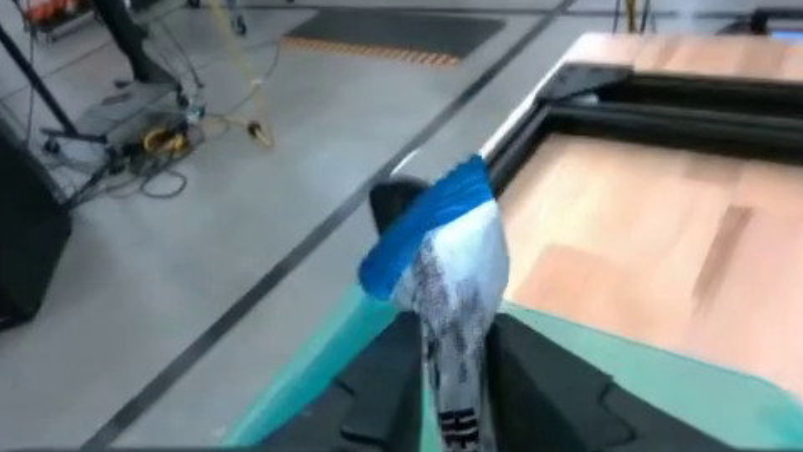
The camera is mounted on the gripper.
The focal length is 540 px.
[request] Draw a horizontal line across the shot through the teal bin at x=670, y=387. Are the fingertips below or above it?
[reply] above
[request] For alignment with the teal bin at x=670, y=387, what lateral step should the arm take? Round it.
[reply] 9 cm right
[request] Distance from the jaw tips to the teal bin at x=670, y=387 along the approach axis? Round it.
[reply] 7 cm
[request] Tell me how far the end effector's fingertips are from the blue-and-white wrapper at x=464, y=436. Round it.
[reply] 2 cm
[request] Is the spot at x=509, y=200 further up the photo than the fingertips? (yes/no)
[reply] yes
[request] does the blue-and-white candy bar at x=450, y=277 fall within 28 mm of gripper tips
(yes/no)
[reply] yes
